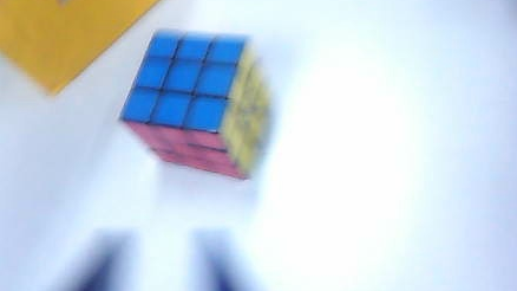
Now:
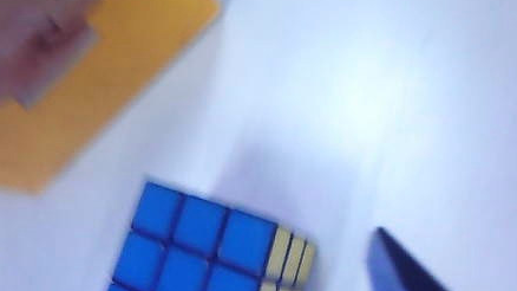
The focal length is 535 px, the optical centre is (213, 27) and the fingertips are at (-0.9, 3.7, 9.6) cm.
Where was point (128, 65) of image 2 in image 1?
out of view
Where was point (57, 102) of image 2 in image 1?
[80, 6]
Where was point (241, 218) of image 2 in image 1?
[222, 39]
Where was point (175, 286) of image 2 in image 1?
[178, 80]
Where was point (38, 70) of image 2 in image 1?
out of view
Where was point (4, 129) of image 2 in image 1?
[43, 18]
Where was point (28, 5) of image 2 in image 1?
out of view
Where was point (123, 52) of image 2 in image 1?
out of view
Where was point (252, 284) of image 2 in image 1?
[230, 68]
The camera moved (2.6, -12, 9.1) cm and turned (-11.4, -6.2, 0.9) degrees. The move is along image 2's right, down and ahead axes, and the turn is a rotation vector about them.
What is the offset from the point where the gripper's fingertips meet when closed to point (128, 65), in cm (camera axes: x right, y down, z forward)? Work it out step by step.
Same point in image 1: out of view, so can't triangulate
Depth ≈ 28.2 cm
Right of the camera = (x − centre x) × depth / focal length = (128 − 213) × 28.2 / 535 = -4.5 cm
Down from the camera = (y − centre y) × depth / focal length = (65 − 27) × 28.2 / 535 = 2.0 cm
From the fingertips = (right, down, depth) − fingertips = (-4.5, 2.0, 28.2) − (-0.9, 3.7, 9.6) = (-3.6, -1.7, 18.6) cm
Between the fingers? no
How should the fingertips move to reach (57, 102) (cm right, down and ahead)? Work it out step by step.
Same point in image 1: (80, 6)
Lens distortion: small
With the camera's turn undone = (80, 6) rotated by (11.4, 6.2, -0.9) degrees = (136, -100)
Disparity in y = -100 − 102 = -202 px
Pixels from centre = -100 − 27 = -127 px
Depth = (focal length × move down − pixels from centre × move ahead) / disparity = (535 × (-12) − (-127) × 9.1) / (-202) = (-6420 − (-1155.7)) / (-202) = -5264.3 / (-202) = 26.1 cm
Right of the camera = (x − centre x) × depth / focal length = (57 − 213) × 26.1 / 535 = -7.6 cm
Down from the camera = (y − centre y) × depth / focal length = (102 − 27) × 26.1 / 535 = 3.7 cm
From the fingertips = (right, down, depth) − fingertips = (-7.6, 3.7, 26.1) − (-0.9, 3.7, 9.6) = (-6.7, 0.0, 16.5) cm
Between the fingers? no
